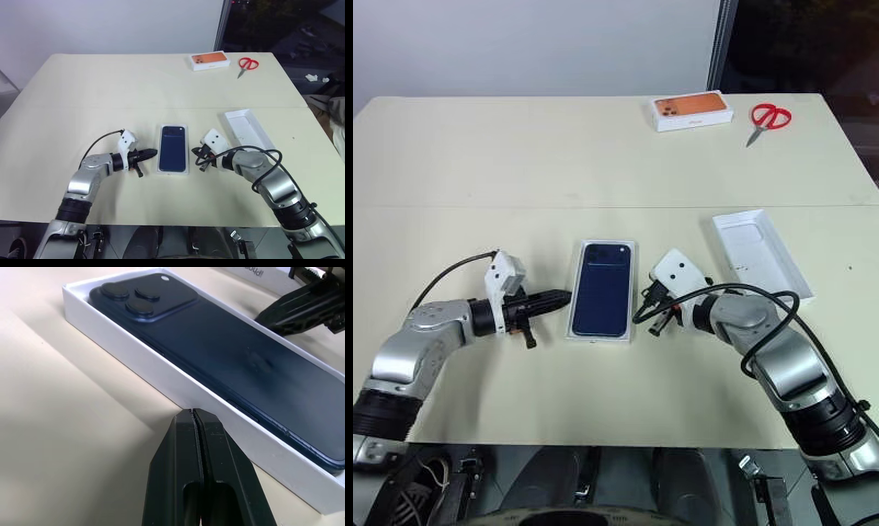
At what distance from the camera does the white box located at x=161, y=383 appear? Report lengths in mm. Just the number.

108

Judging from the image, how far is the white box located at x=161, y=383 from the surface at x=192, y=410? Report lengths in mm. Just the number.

21

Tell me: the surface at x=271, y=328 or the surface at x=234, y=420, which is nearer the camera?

surface at x=234, y=420

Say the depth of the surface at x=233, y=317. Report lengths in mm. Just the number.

147

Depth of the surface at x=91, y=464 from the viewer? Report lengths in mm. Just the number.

89

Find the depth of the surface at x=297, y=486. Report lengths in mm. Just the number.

92

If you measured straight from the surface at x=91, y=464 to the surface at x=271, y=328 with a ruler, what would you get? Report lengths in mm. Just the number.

163

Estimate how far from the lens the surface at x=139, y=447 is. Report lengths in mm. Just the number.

98

